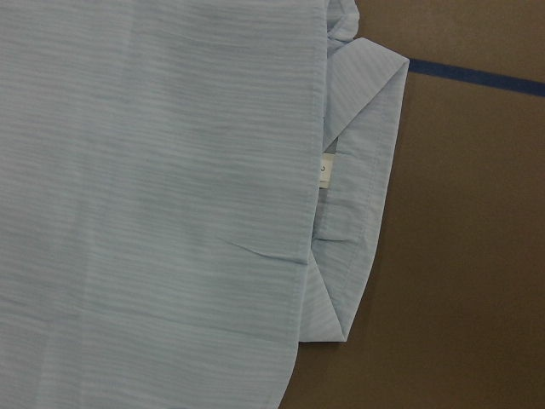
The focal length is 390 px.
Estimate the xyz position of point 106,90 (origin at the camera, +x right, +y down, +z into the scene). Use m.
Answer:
(-0.126, -0.084, 0.295)

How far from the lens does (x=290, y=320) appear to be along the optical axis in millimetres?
269

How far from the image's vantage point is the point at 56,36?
302 mm

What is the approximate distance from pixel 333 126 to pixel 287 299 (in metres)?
0.126

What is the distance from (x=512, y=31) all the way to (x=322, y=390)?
287mm

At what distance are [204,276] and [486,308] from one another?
0.642 feet

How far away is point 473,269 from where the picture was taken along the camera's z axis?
0.271 meters

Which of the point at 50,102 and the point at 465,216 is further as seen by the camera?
the point at 50,102

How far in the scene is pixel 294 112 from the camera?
28.2cm

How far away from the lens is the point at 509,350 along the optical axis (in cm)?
26.5

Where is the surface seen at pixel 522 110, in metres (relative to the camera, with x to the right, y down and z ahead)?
(0.175, -0.066, 0.277)

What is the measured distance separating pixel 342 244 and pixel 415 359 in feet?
0.302

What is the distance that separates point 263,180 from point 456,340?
0.565 feet

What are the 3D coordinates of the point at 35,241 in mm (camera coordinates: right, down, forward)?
(-176, 28, 290)

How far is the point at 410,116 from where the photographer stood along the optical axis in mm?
281

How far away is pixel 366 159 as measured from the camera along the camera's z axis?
27.9 centimetres

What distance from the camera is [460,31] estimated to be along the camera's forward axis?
0.283 meters

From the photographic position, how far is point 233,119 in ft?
0.939

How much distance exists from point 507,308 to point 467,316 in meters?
0.027

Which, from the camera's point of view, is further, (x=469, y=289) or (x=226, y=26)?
(x=226, y=26)
